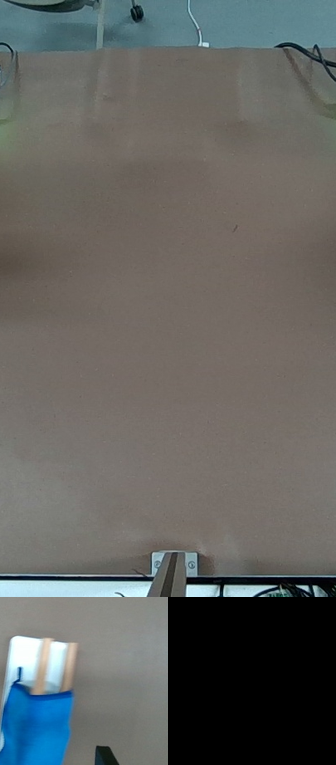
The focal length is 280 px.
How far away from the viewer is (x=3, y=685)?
1.519 feet

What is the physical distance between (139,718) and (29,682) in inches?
8.63

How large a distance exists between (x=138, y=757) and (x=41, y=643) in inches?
11.23

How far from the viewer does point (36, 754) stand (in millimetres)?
358

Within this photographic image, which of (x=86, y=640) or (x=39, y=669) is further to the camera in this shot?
(x=86, y=640)

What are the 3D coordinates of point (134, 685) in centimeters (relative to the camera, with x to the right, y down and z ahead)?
(9.1, 0.8, 54.1)

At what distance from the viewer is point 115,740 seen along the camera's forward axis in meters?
0.540

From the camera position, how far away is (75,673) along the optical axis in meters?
0.502

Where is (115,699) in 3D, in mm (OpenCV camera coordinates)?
(55, 33, 532)

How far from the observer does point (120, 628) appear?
52.0 cm

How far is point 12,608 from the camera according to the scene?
45.3cm

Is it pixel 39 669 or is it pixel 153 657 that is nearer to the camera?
pixel 39 669

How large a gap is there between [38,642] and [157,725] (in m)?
0.278

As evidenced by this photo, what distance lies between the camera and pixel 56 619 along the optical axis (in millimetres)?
480

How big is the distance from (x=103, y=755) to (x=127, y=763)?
0.432m

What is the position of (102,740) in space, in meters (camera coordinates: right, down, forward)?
(0.032, 0.108, 0.532)

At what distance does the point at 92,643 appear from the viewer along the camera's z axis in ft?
1.661

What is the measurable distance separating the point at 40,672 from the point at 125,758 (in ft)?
0.806

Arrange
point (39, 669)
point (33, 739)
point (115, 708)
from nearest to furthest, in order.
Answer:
1. point (33, 739)
2. point (39, 669)
3. point (115, 708)

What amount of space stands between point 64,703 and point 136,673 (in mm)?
203

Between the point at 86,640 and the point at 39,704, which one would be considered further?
the point at 86,640

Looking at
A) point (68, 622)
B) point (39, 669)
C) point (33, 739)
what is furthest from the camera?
point (68, 622)

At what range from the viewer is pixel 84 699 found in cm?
51.2
